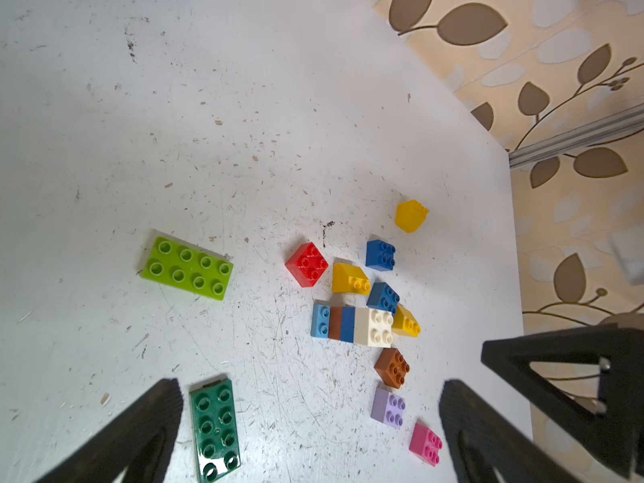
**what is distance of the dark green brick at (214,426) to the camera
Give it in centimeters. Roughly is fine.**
about 21 cm

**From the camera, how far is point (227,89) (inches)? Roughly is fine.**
about 11 in

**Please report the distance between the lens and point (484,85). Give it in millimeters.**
about 602 mm

